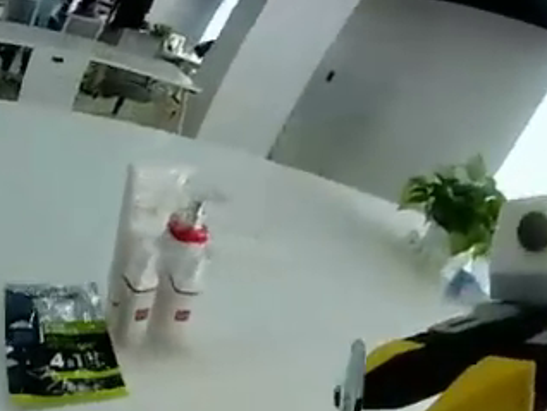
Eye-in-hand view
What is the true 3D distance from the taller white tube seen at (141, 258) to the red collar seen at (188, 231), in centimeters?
Roughly 5.4 centimeters in a straight line.

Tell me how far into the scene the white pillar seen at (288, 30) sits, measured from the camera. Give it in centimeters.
Somewhere near 260.8 centimeters.

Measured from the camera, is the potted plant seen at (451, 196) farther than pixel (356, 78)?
Nope.

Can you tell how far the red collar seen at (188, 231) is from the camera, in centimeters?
Estimated at 34.3 centimeters.

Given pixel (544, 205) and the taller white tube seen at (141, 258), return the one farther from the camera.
That's the taller white tube seen at (141, 258).

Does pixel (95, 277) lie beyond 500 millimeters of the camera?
Nope.

